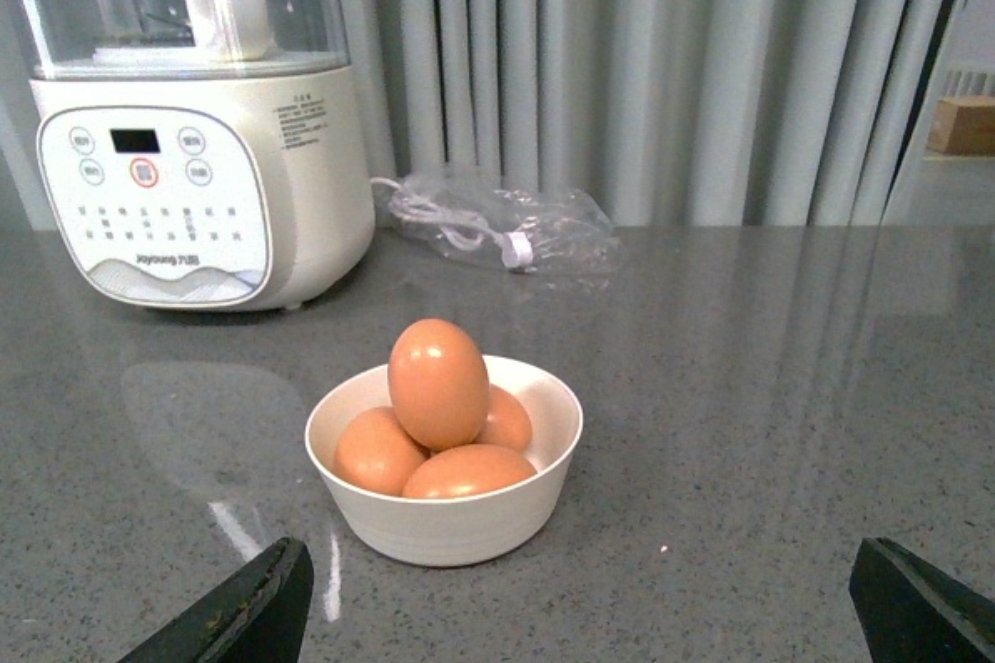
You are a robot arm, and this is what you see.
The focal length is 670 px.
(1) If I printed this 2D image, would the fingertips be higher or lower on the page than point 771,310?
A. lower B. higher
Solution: A
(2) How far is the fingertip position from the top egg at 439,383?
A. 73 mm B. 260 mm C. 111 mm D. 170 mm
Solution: D
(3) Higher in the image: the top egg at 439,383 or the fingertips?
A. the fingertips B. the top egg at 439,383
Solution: B
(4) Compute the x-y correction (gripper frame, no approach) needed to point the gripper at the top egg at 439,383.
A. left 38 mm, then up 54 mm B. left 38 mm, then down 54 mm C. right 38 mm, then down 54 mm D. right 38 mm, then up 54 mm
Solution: B
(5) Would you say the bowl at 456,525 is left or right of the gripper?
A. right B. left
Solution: B
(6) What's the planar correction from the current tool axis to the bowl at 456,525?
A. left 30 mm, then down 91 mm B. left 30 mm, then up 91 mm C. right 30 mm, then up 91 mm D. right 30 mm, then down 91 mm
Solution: A
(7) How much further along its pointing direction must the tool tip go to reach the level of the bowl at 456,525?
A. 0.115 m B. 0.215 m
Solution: A
